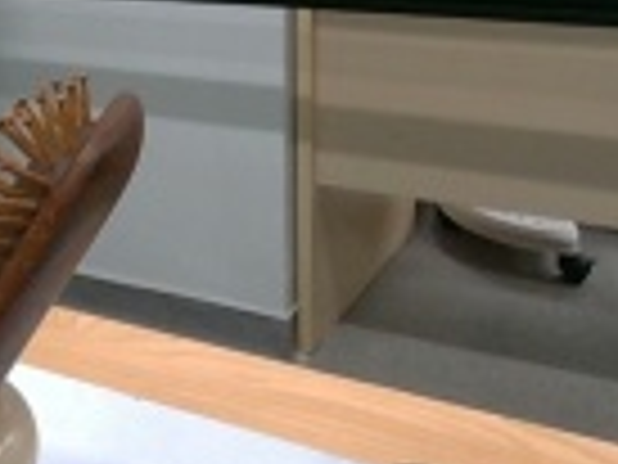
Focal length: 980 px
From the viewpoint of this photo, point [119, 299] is 1.76 m away.
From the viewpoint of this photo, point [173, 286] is 1.75 m away.
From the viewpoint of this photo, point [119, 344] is 0.59 m away.
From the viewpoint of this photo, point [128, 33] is 1.60 m away.
